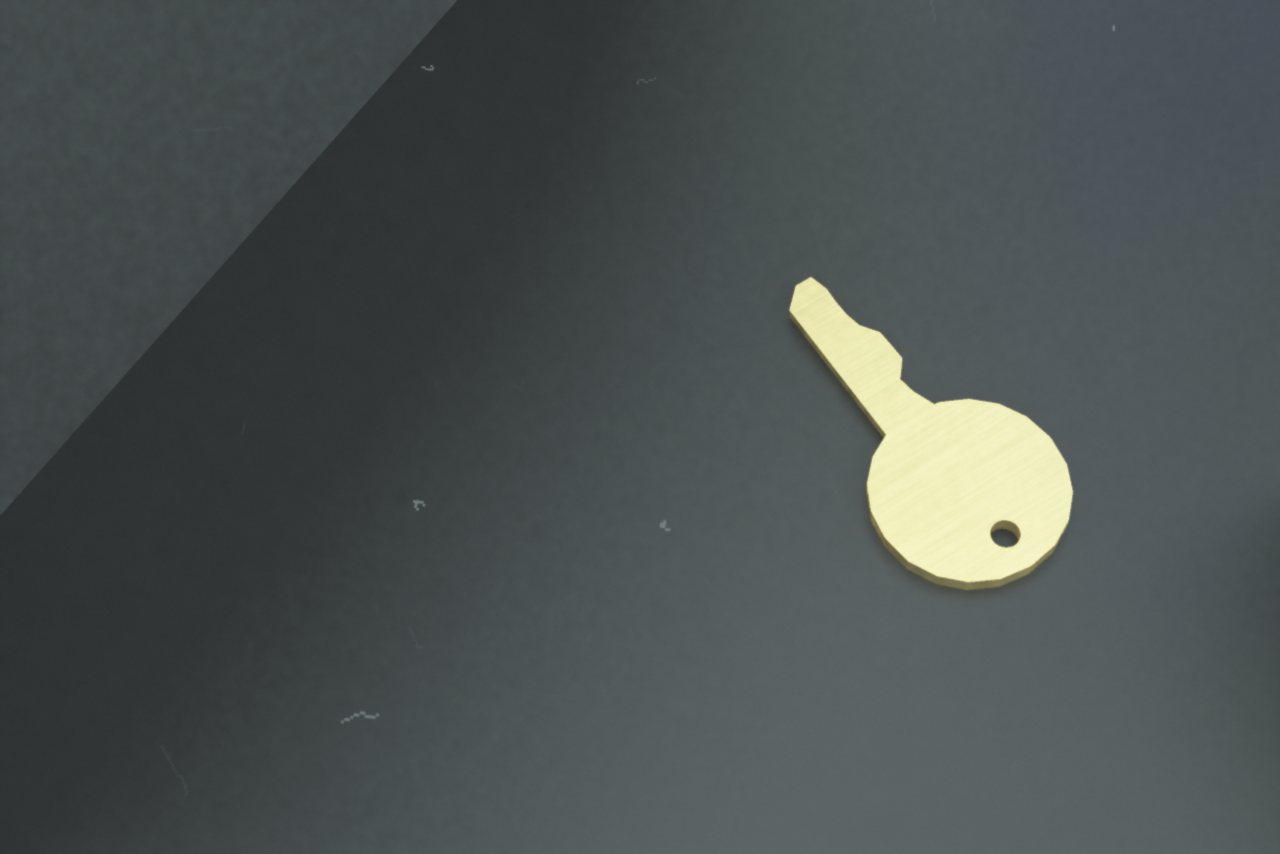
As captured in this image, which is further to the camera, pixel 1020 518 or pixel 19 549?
pixel 19 549

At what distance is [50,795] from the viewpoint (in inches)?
7.59

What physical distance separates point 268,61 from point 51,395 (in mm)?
60

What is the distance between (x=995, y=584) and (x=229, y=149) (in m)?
0.13

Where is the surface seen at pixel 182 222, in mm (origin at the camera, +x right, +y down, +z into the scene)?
(-70, -31, 218)

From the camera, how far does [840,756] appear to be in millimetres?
181

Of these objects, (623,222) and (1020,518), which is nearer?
(1020,518)

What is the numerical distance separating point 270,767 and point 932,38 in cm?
15.2

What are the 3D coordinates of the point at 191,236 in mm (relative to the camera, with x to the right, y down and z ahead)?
(-70, -30, 221)

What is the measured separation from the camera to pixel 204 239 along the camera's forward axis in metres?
0.22

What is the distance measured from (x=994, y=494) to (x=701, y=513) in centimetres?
4.0

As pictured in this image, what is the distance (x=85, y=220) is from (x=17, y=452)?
37mm

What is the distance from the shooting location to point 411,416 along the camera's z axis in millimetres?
212

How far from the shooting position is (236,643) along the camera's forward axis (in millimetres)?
199

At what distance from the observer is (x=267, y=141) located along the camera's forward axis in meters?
0.23

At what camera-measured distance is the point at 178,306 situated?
0.741ft

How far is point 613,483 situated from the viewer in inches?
8.00

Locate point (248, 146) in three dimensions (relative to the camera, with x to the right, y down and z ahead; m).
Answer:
(-0.061, -0.044, 0.222)

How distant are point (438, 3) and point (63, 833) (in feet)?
0.48

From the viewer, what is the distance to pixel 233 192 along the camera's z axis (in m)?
0.22
